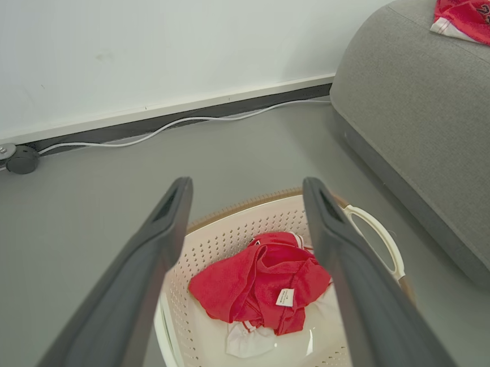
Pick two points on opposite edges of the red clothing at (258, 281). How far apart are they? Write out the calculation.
Actual span ≈ 13.3 cm
Edges: (237, 254), (295, 330)
Apparent span = √((295 - 237)² + (330 - 254)²) = 96 px
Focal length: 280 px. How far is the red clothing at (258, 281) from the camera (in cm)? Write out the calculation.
Distance from the camera = focal length × actual span / apparent span = 280 × 13.3 / 96 = 38.8 cm
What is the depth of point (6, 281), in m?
0.40
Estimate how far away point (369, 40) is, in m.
0.47
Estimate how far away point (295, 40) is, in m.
0.61
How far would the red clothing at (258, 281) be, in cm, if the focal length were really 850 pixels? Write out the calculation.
Distance from the camera = focal length × actual span / apparent span = 850 × 13.3 / 96 = 117.8 cm
